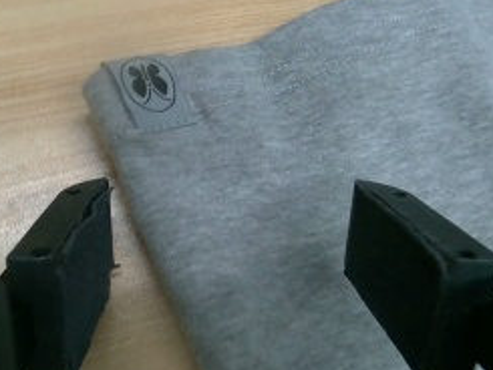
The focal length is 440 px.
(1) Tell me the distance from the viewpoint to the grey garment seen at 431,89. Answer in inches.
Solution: 6 in
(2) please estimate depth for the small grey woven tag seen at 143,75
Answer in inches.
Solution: 5 in
